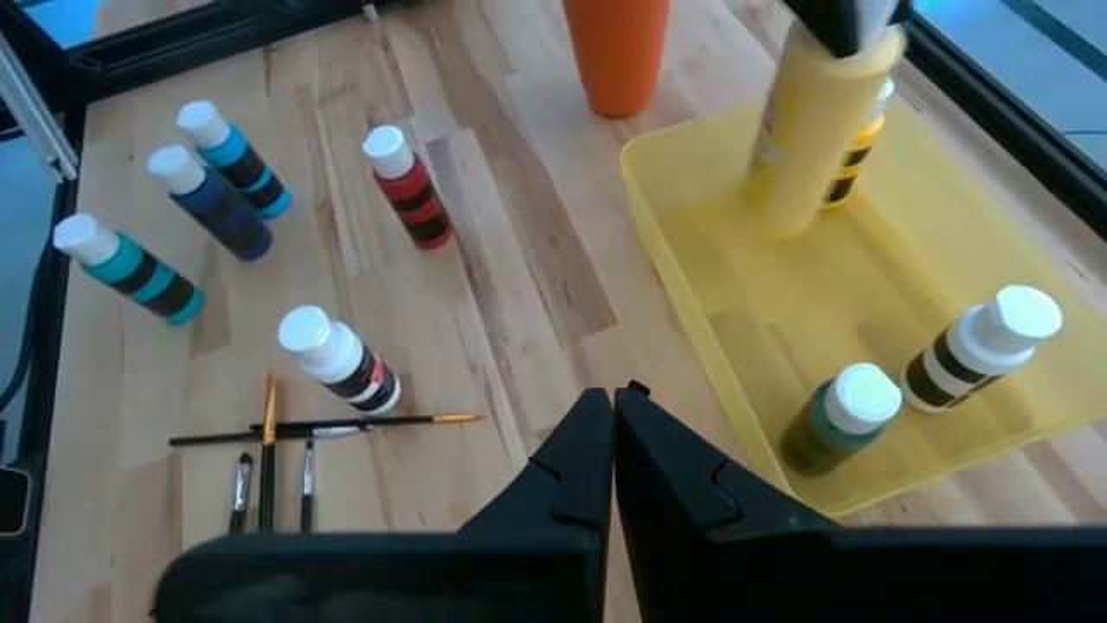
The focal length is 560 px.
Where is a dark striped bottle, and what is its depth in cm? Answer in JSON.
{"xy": [113, 258], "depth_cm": 36.5}
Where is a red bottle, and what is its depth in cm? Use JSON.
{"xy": [402, 175], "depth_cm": 36.8}
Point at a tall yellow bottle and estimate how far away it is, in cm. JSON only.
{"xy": [824, 92], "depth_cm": 25.1}
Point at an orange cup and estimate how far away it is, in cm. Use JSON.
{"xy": [616, 26], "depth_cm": 38.5}
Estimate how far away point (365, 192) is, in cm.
47.1
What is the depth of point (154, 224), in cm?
48.4
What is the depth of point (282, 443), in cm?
37.1
